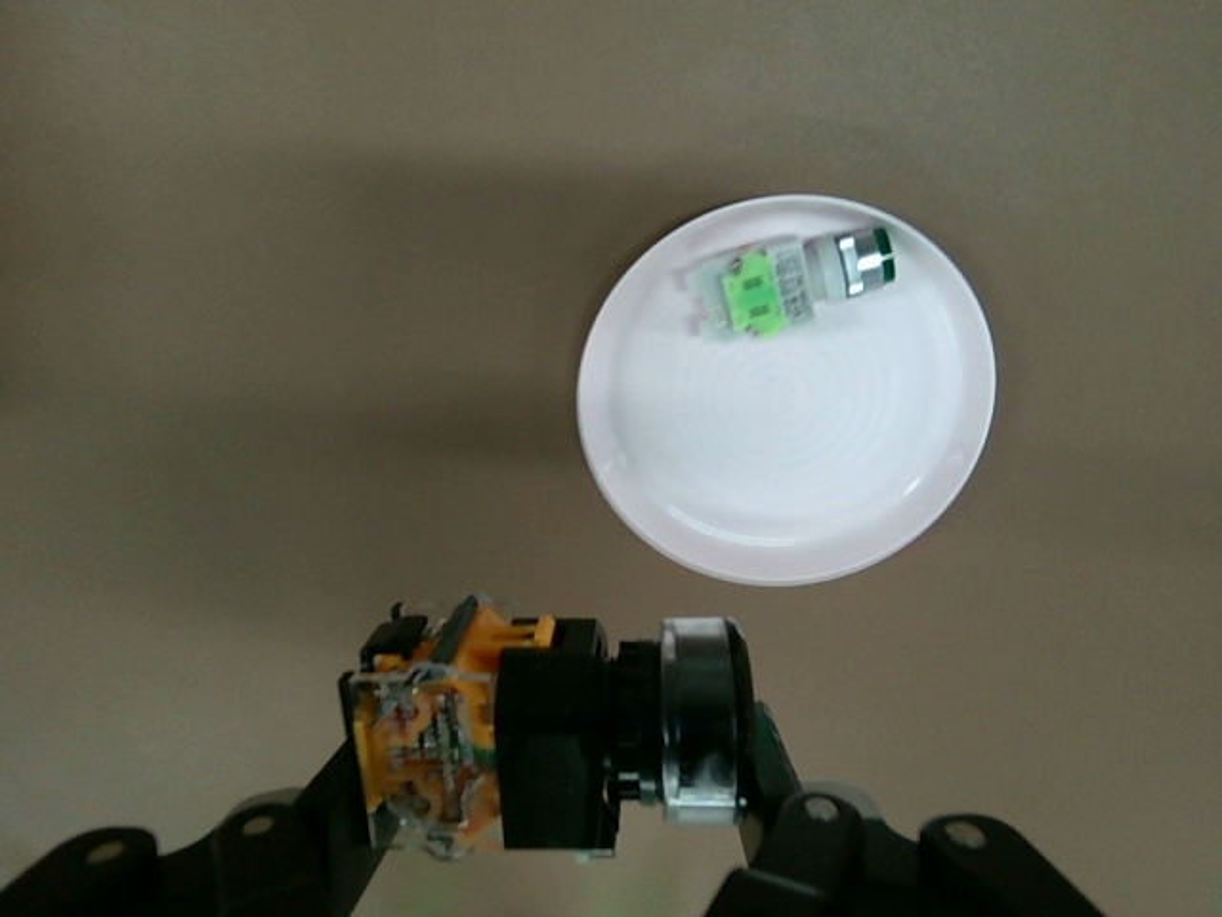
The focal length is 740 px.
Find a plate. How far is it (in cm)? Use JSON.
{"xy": [783, 459], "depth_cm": 35.9}
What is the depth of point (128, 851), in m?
0.102
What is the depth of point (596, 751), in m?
0.119
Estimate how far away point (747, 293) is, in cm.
30.3
